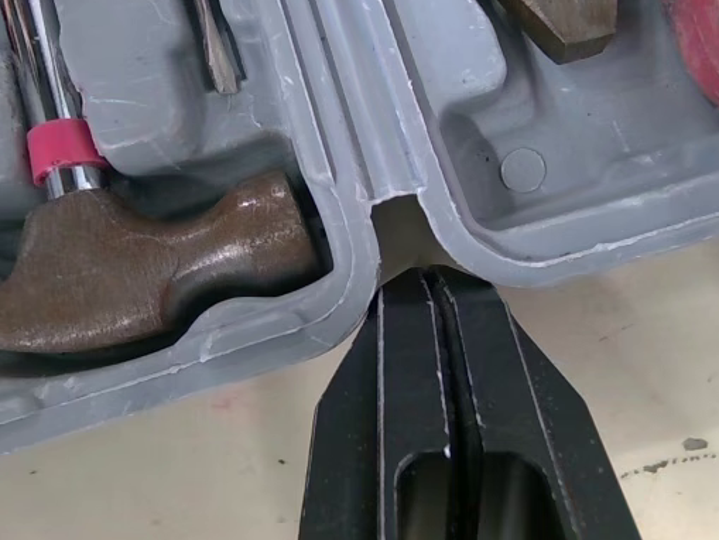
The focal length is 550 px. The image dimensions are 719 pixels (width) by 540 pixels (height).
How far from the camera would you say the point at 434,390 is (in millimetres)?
66

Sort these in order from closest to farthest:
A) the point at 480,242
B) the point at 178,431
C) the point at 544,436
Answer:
the point at 544,436 → the point at 480,242 → the point at 178,431

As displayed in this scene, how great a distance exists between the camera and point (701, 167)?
0.280ft

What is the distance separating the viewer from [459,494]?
0.210 feet

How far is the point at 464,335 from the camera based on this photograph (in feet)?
0.254

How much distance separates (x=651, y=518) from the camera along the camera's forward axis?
99 millimetres

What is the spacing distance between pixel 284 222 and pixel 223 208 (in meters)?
0.011

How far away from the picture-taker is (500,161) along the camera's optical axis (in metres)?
0.097

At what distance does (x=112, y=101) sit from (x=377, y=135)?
4.7 centimetres

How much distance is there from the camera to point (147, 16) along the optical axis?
0.095m

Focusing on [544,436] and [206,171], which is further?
[206,171]

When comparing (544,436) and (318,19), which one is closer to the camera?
(544,436)

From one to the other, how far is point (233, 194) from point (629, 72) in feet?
0.236

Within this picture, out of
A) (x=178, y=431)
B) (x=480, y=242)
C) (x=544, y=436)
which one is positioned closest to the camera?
(x=544, y=436)

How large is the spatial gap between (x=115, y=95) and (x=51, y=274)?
0.032 metres

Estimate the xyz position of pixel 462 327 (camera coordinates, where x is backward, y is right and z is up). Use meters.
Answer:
(-0.080, 0.015, -0.008)

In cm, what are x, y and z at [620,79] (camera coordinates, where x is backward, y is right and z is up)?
(-9.5, 4.6, 3.4)

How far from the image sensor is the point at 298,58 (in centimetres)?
9.0

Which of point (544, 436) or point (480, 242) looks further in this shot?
point (480, 242)

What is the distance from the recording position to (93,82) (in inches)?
3.76

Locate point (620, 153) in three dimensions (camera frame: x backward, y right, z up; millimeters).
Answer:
(-96, 46, 21)

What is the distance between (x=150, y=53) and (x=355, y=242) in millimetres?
50

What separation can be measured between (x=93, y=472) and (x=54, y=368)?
28 mm
